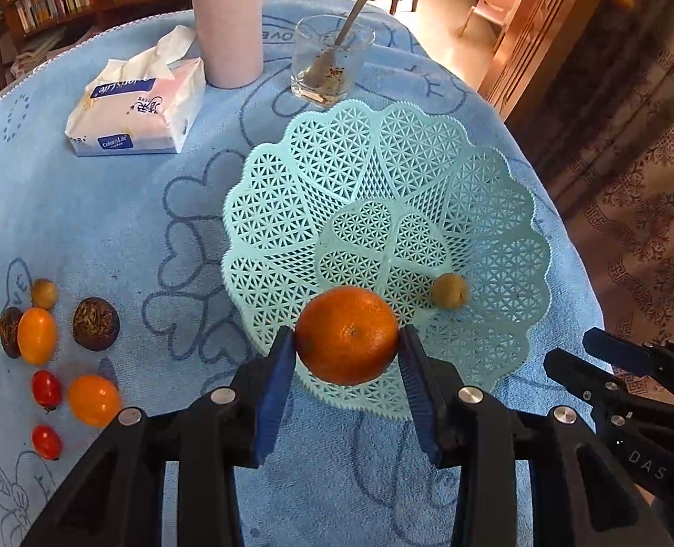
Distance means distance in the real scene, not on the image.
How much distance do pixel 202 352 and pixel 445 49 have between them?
91.97 inches

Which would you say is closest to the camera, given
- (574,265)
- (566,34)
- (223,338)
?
(223,338)

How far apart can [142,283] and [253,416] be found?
185 millimetres

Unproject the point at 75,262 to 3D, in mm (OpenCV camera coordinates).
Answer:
(-216, -4, 203)

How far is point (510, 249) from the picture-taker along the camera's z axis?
0.217 metres

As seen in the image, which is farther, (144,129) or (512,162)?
(512,162)

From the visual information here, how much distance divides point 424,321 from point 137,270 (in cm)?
21.6

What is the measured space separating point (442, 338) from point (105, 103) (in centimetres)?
33.5

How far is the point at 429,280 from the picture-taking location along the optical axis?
233mm

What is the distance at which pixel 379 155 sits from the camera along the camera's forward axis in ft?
0.791

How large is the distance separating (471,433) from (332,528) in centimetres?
17.2

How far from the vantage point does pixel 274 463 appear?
0.182 meters

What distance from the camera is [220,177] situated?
24.0cm

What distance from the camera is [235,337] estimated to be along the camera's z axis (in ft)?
0.675

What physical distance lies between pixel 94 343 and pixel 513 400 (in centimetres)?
30.5

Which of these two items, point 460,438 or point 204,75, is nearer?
point 460,438

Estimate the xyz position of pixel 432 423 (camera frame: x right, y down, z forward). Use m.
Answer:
(0.023, 0.038, 0.072)

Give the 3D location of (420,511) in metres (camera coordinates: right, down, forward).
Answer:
(0.056, 0.168, 0.176)

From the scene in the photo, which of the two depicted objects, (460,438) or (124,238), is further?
(124,238)

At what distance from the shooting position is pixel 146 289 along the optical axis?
0.208 metres

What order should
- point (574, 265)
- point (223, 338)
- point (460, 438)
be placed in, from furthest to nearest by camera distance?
point (574, 265), point (223, 338), point (460, 438)

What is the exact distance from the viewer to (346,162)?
0.239 metres

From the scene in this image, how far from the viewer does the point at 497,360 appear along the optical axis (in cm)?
17.8
